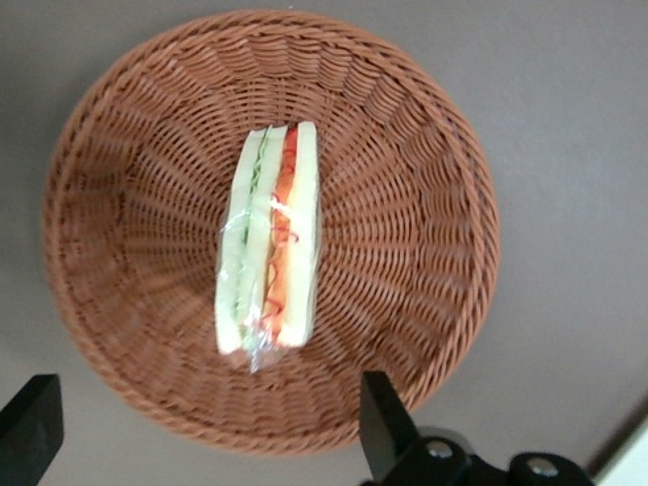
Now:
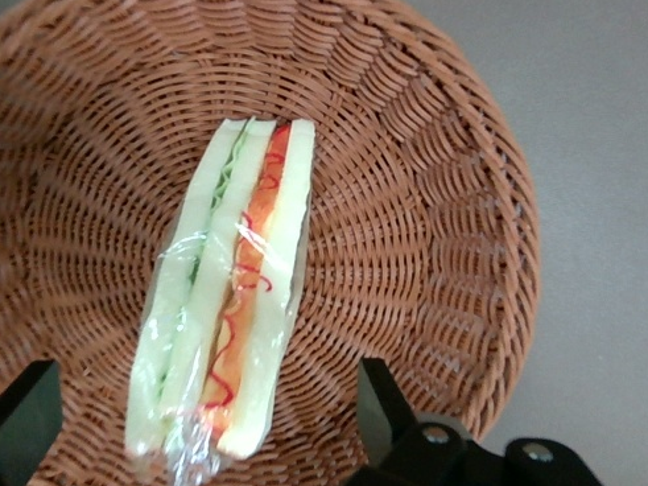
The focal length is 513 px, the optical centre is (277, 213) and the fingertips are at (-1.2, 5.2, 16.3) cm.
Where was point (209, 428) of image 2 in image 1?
[270, 330]
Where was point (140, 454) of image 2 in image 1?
[228, 353]
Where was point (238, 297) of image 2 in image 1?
[277, 249]
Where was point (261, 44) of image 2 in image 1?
[268, 72]
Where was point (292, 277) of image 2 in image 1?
[311, 231]
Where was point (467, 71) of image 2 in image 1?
[415, 69]
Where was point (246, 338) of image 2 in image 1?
[285, 272]
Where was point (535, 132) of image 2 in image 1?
[488, 99]
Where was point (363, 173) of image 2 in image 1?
[358, 152]
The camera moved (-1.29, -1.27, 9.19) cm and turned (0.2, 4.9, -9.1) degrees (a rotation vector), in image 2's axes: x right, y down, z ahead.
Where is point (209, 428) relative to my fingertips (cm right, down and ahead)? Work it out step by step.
In image 1: (270, 330)
Lens distortion: small
Without the rotation = (270, 330) rotated by (-0.2, -4.9, 9.1) degrees = (207, 327)
Parallax in y = 327 - 428 = -101 px
Pixels from centre = 327 - 213 = 114 px
Depth = (focal length * move down - pixels from centre * move ahead) / parallax = (513 * (-1.27) - 114 * 9.19) / (-101) = (-651.51 - 1047.66) / (-101) = -1699.17 / (-101) = 16.8 cm
Right of the camera = (x - centre x) * depth / focal length = (209 - 277) * 16.8 / 513 = -2.2 cm
Down from the camera = (y - centre y) * depth / focal length = (428 - 213) * 16.8 / 513 = 7.0 cm
From the fingertips = (right, down, depth) - fingertips = (-2.2, 7.0, 16.8) - (-1.2, 5.2, 16.3) = (-1.0, 1.8, 0.5) cm
Is that point where the fingertips would close? no
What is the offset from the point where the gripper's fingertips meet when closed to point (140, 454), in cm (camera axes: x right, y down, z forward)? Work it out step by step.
In image 1: (228, 353)
Lens distortion: small
Without the rotation = (228, 353) rotated by (-0.2, -4.9, 9.1) degrees = (161, 344)
Parallax in y = 344 - 454 = -110 px
Pixels from centre = 344 - 213 = 131 px
Depth = (focal length * move down - pixels from centre * move ahead) / parallax = (513 * (-1.27) - 131 * 9.19) / (-110) = (-651.51 - 1203.89) / (-110) = -1855.4 / (-110) = 16.9 cm
Right of the camera = (x - centre x) * depth / focal length = (140 - 277) * 16.9 / 513 = -4.5 cm
Down from the camera = (y - centre y) * depth / focal length = (454 - 213) * 16.9 / 513 = 7.9 cm
From the fingertips = (right, down, depth) - fingertips = (-4.5, 7.9, 16.9) - (-1.2, 5.2, 16.3) = (-3.3, 2.7, 0.6) cm
Is that point where the fingertips would close? no
